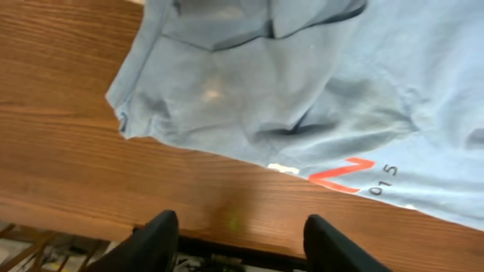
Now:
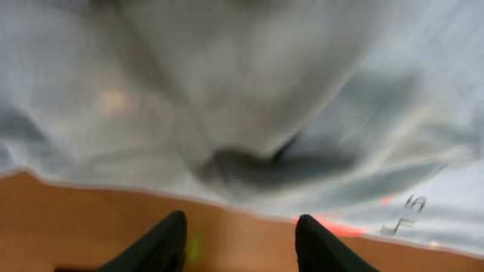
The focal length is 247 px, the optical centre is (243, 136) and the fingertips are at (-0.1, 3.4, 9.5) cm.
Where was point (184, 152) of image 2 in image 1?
[243, 125]
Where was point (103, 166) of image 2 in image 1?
[195, 135]
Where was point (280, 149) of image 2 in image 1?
[299, 122]
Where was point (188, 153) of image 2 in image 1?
[246, 126]
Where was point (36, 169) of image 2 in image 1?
[158, 137]
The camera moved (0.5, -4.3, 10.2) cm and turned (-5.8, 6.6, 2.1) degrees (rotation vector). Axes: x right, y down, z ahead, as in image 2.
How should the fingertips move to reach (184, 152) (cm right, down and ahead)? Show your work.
Match in image 1: (243, 125)
Lens distortion: small
With the camera's turn undone = (243, 125) rotated by (5.8, -6.6, -2.1) degrees = (213, 100)
Parallax in y = 100 - 152 = -52 px
Pixels from centre = 100 - 136 = -36 px
Depth = (focal length · move down - pixels from centre · move ahead) / parallax = (247 · (-4.3) - (-36) · 10.2) / (-52) = (-1062.1 - (-367.2)) / (-52) = -694.9 / (-52) = 13.4 cm
Right of the camera = (x - centre x) · depth / focal length = (184 - 243) · 13.4 / 247 = -3.2 cm
Down from the camera = (y - centre y) · depth / focal length = (152 - 136) · 13.4 / 247 = 0.9 cm
From the fingertips = (right, down, depth) - fingertips = (-3.2, 0.9, 13.4) - (-0.1, 3.4, 9.5) = (-3.1, -2.5, 3.9) cm
Would closing now pinch that exact spot? no
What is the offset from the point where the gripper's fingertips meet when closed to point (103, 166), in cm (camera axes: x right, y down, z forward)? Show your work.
Match in image 1: (195, 135)
Lens distortion: small
With the camera's turn undone = (195, 135) rotated by (5.8, -6.6, -2.1) degrees = (164, 112)
Parallax in x = 164 - 103 = 61 px
Pixels from centre = 164 - 243 = -79 px
Depth = (focal length · move right - pixels from centre · move ahead) / parallax = (247 · 0.5 - (-79) · 10.2) / 61 = (123.5 - (-805.8)) / 61 = 929.3 / 61 = 15.2 cm
Right of the camera = (x - centre x) · depth / focal length = (103 - 243) · 15.2 / 247 = -8.6 cm
Down from the camera = (y - centre y) · depth / focal length = (166 - 136) · 15.2 / 247 = 1.8 cm
From the fingertips = (right, down, depth) - fingertips = (-8.6, 1.8, 15.2) - (-0.1, 3.4, 9.5) = (-8.5, -1.6, 5.7) cm
Would closing now pinch that exact spot? no
